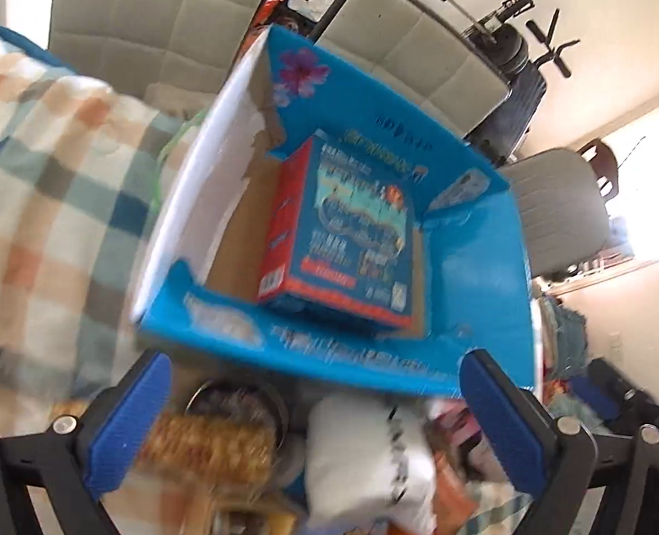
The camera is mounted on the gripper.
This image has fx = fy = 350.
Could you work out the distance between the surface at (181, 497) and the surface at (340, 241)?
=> Best guess: 22.1 cm.
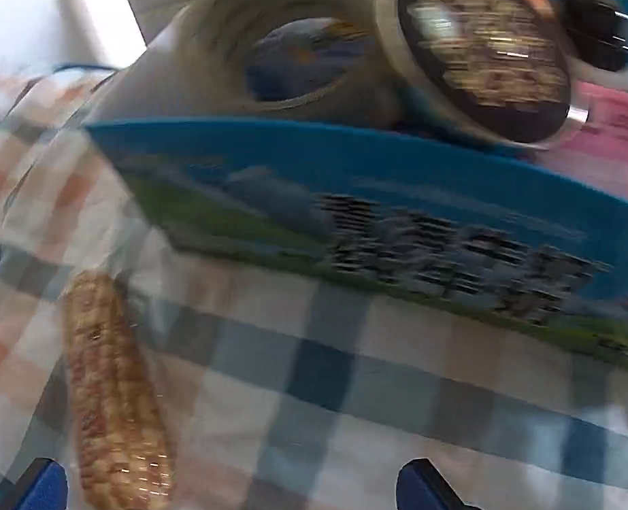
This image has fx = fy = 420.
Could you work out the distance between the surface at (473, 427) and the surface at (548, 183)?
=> Best guess: 10.4 cm.
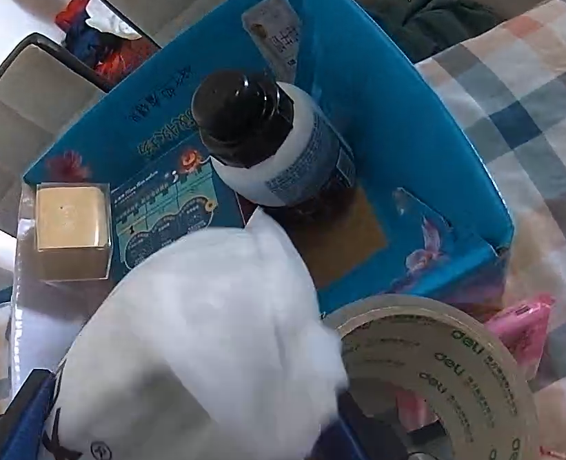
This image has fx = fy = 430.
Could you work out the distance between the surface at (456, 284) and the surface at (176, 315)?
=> Best guess: 11.9 cm.
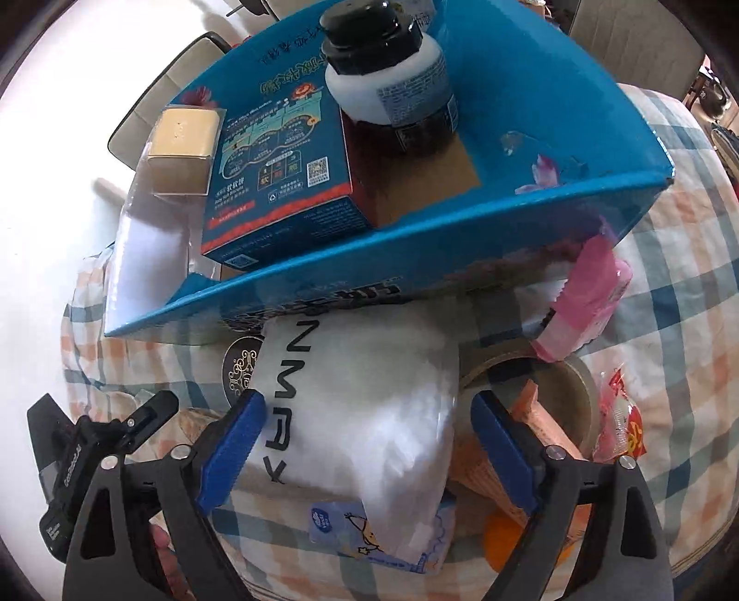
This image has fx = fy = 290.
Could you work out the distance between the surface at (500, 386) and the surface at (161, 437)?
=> Best guess: 33.8 cm.
